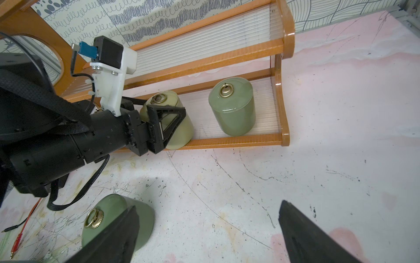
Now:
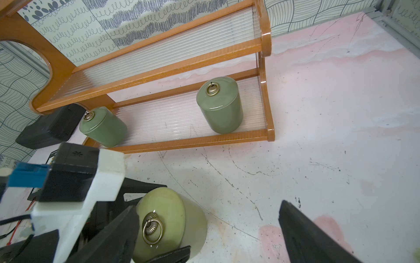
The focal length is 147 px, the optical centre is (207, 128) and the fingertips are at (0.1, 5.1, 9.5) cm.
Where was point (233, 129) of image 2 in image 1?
[245, 131]
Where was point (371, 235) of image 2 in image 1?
[393, 252]
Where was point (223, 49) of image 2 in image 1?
[240, 50]
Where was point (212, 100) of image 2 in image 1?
[225, 102]
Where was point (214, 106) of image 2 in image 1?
[227, 108]
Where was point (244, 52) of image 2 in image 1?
[264, 53]
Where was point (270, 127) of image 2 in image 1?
[285, 131]
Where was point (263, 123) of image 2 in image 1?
[276, 126]
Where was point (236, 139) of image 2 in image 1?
[248, 142]
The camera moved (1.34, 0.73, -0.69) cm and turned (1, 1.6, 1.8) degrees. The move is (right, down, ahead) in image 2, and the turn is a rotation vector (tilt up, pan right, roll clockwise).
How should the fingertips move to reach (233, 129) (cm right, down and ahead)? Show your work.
In image 1: (245, 131)
Lens distortion: small
With the camera's turn undone = (245, 131) rotated by (-1, -1.6, -1.8) degrees = (241, 132)
Disparity in x = 241 - 233 = 8 px, too small to triangulate
Estimated depth ≈ 28.1 cm
Right of the camera = (x - centre x) × depth / focal length = (233 - 207) × 28.1 / 147 = 5.0 cm
Down from the camera = (y - centre y) × depth / focal length = (129 - 128) × 28.1 / 147 = 0.2 cm
Offset = (right, down, depth) - fingertips = (5.0, 0.2, 28.1) - (0.1, 5.1, 9.5) = (4.9, -4.9, 18.6) cm
Between the fingers? no
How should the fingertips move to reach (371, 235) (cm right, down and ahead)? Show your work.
In image 1: (393, 252)
Lens distortion: small
With the camera's turn undone = (393, 252) rotated by (-1, -1.6, -1.8) degrees = (389, 246)
Disparity in x = 389 - 371 = 18 px
Pixels from centre = 389 - 207 = 182 px
Depth = (focal length × move right - pixels from centre × move ahead) / disparity = (147 × 1.34 - 182 × (-0.69)) / 18 = (196.98 - (-125.58)) / 18 = 322.56 / 18 = 17.9 cm
Right of the camera ≈ 19.9 cm
Down from the camera ≈ 12.1 cm
Offset = (right, down, depth) - fingertips = (19.9, 12.1, 17.9) - (0.1, 5.1, 9.5) = (19.8, 7.0, 8.4) cm
Between the fingers? no
